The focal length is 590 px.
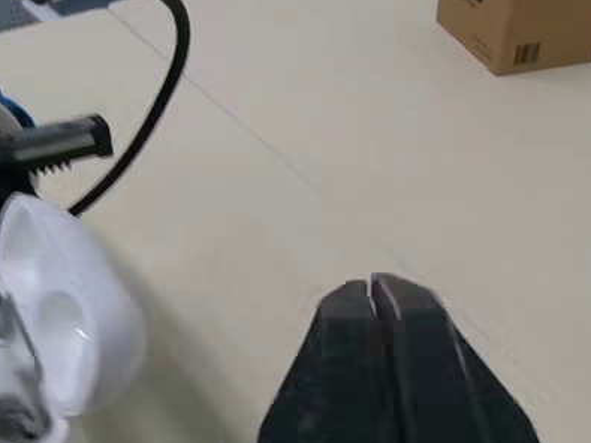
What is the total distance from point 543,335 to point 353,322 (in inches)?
10.43

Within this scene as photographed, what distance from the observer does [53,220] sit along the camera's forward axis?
0.113 metres

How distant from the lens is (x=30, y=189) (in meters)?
0.176

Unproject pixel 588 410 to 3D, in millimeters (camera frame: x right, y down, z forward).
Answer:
(140, 90, 268)

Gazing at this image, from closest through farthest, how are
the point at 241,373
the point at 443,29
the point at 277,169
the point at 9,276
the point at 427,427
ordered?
1. the point at 427,427
2. the point at 9,276
3. the point at 241,373
4. the point at 277,169
5. the point at 443,29

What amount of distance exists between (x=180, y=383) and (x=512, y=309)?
18.3 centimetres

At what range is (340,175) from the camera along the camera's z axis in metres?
0.420

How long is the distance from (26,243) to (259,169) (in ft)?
1.047

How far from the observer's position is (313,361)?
0.227 ft

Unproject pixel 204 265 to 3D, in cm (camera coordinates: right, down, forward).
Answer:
(-5.4, 2.7, 35.4)

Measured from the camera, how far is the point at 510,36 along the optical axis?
1.661 feet

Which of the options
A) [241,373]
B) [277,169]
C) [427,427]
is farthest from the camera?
[277,169]

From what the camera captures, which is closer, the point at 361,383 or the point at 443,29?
the point at 361,383

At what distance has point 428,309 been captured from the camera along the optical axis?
3.01 inches

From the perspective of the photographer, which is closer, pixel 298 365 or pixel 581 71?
pixel 298 365

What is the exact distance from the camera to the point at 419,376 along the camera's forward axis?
0.213ft

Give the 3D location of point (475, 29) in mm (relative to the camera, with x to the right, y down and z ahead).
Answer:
(170, -182, 550)

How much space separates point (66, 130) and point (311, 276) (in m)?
0.194

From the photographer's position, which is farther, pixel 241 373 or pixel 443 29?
pixel 443 29

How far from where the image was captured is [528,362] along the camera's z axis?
291 mm

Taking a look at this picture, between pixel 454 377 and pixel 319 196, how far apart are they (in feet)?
1.111

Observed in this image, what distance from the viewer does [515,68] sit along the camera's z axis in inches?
20.70
